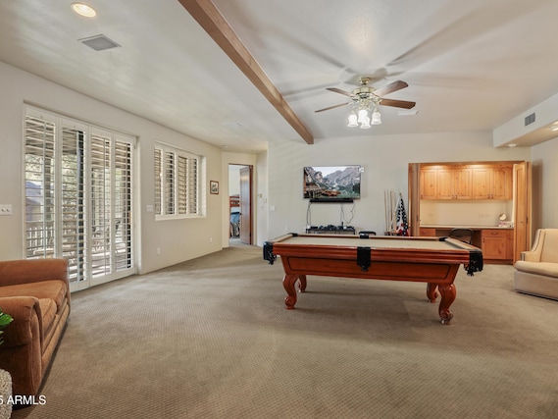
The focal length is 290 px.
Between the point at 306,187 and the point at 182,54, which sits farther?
the point at 306,187

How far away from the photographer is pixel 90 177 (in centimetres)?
415

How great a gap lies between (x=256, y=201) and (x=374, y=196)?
358 cm

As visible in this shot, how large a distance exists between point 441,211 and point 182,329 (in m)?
5.81

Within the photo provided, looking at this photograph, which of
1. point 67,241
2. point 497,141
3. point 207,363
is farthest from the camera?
point 497,141

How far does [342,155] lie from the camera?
633 cm

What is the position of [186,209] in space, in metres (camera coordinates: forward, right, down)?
(6.39, -1.99, 0.00)

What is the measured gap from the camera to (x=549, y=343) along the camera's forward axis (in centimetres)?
239

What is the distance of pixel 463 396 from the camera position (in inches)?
69.4

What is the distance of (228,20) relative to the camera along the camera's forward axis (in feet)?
7.83

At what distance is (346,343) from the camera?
8.08ft

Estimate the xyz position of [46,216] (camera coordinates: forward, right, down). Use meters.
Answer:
(3.60, -2.78, 0.08)

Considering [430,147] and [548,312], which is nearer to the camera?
[548,312]

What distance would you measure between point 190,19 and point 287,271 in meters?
2.44

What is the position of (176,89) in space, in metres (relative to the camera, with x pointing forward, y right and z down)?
(3.72, -1.29, -1.51)

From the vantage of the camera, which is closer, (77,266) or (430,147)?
(77,266)

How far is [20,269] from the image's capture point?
8.92 ft

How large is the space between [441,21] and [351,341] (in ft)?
9.09

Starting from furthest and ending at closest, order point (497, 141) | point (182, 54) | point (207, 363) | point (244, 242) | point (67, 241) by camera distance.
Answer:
point (244, 242)
point (497, 141)
point (67, 241)
point (182, 54)
point (207, 363)

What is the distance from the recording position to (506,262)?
5.57m

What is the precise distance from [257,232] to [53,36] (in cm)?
639

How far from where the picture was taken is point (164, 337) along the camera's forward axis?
264 cm

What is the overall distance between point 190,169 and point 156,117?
1743 millimetres
